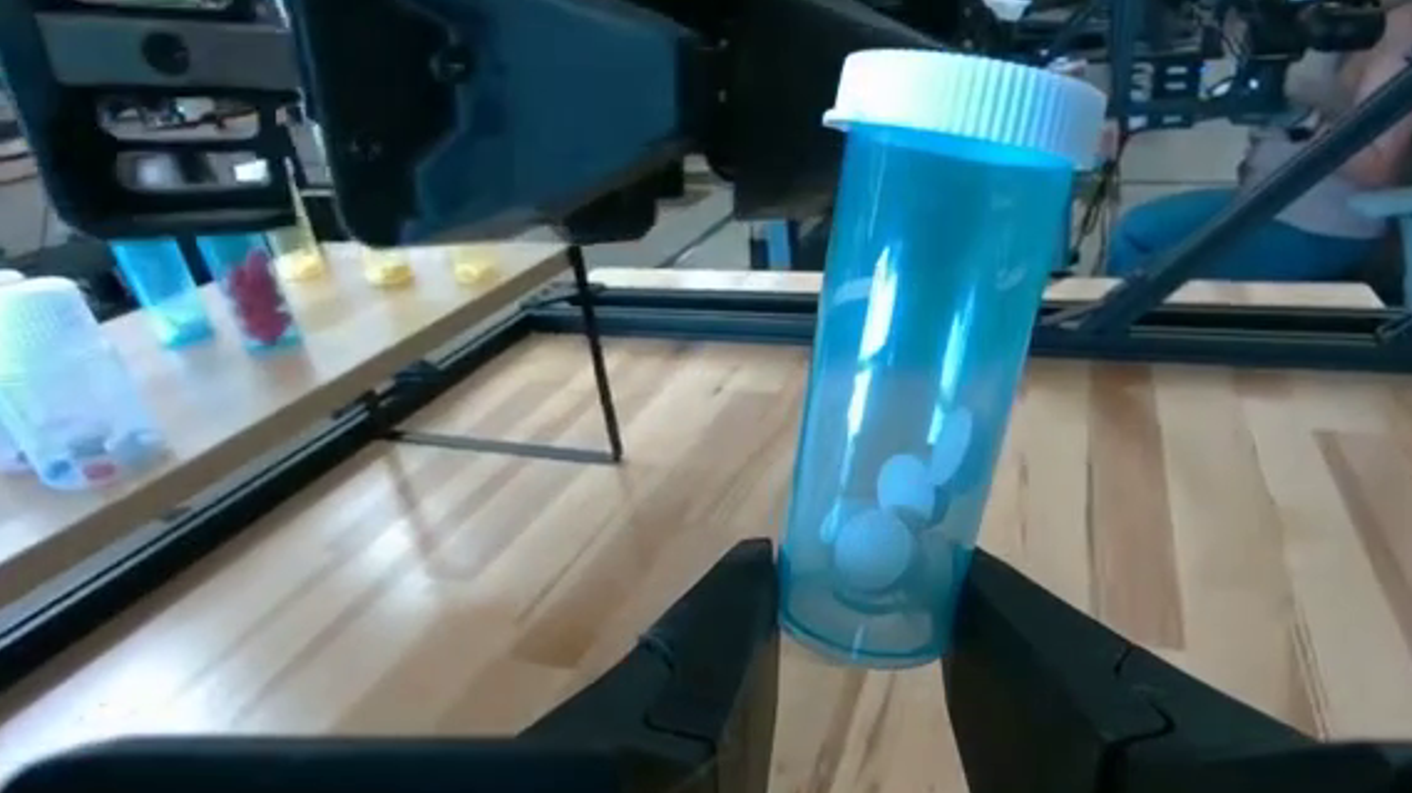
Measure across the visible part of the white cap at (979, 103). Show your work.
True span ≈ 2.6 cm
Edges: (840, 81), (1102, 124)
Span in pixels = √((1102 − 840)² + (124 − 81)²) = 266 px
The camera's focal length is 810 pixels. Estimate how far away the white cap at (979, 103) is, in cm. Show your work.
Distance from the camera = focal length × true span / span in pixels = 810 × 2.6 / 266 = 7.9 cm
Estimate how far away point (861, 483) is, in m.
0.09
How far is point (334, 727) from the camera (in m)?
0.35
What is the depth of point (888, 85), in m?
0.08
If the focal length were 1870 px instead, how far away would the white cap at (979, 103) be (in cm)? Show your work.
Distance from the camera = focal length × true span / span in pixels = 1870 × 2.6 / 266 = 18.3 cm
